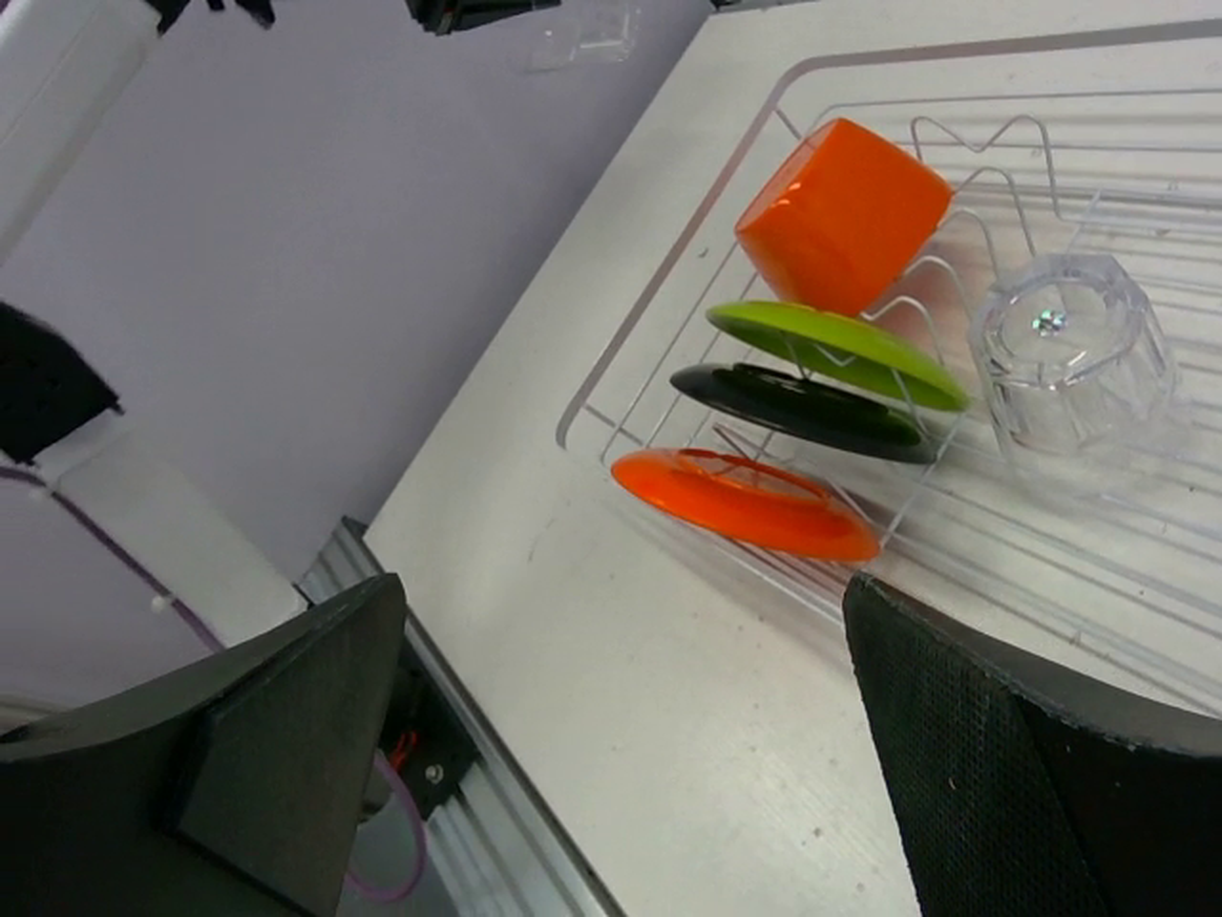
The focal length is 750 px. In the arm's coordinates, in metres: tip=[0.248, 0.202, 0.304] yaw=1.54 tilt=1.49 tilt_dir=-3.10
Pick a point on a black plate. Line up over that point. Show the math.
Black plate: at (804, 409)
Spot straight below the gripper: (1023, 786)
Gap right in the image ≈ -0.027 m
Gap up in the image ≈ 0.156 m
Image right, in the arm's axes = (cos(yaw), sin(yaw)) = (cos(1.54), sin(1.54)) = (0.031, 1.000)
Image up, in the arm's axes = (-sin(yaw), cos(yaw)) = (-1.000, 0.031)
Move = gap right * image right + gap up * image up = -0.027 * (0.031, 1.000) + 0.156 * (-1.000, 0.031) = (-0.157, -0.022) m
Goal = tip + move = (0.248, 0.202) + (-0.157, -0.022) = (0.091, 0.180) m
Length of the move = sqrt((-0.157)^2 + (-0.022)^2) = 0.159 m
Already lined up (within 0.02 m)? 0.159 >= 0.02, so no
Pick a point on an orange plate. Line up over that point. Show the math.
Orange plate: at (749, 501)
Spot straight below the gripper: (1023, 786)
Gap right in the image ≈ -0.063 m
Gap up in the image ≈ 0.119 m
Image right, in the arm's axes = (cos(yaw), sin(yaw)) = (cos(1.54), sin(1.54)) = (0.031, 1.000)
Image up, in the arm's axes = (-sin(yaw), cos(yaw)) = (-1.000, 0.031)
Move = gap right * image right + gap up * image up = -0.063 * (0.031, 1.000) + 0.119 * (-1.000, 0.031) = (-0.121, -0.059) m
Goal = tip + move = (0.248, 0.202) + (-0.121, -0.059) = (0.127, 0.143) m
Length of the move = sqrt((-0.121)^2 + (-0.059)^2) = 0.135 m
Already lined up (within 0.02 m)? 0.135 >= 0.02, so no
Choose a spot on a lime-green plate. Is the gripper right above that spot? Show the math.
Lime-green plate: at (749, 323)
Spot straight below the gripper: (1023, 786)
Gap right in the image ≈ -0.045 m
Gap up in the image ≈ 0.215 m
Image right, in the arm's axes = (cos(yaw), sin(yaw)) = (cos(1.54), sin(1.54)) = (0.031, 1.000)
Image up, in the arm's axes = (-sin(yaw), cos(yaw)) = (-1.000, 0.031)
Move = gap right * image right + gap up * image up = -0.045 * (0.031, 1.000) + 0.215 * (-1.000, 0.031) = (-0.216, -0.038) m
Goal = tip + move = (0.248, 0.202) + (-0.216, -0.038) = (0.032, 0.164) m
Length of the move = sqrt((-0.216)^2 + (-0.038)^2) = 0.219 m
Lined up (within 0.02 m)? 0.219 >= 0.02, so no
